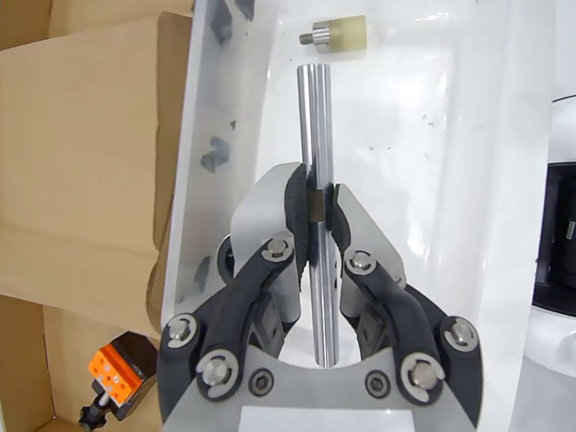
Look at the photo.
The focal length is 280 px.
Estimate the physical length of the small cream-and-metal cylinder from the picture.
(A) 2.4 inches (B) 8.2 inches (C) 4.4 inches
(A)
Work out how far the small cream-and-metal cylinder seen at [338, 34] is from the polished steel rod seen at [315, 123].
(A) 11.6 inches (B) 41.3 inches (C) 21.9 inches (D) 6.1 inches
(D)
Tell me which of the polished steel rod and the small cream-and-metal cylinder sits nearer to the lens.
(A) the polished steel rod (B) the small cream-and-metal cylinder
(A)
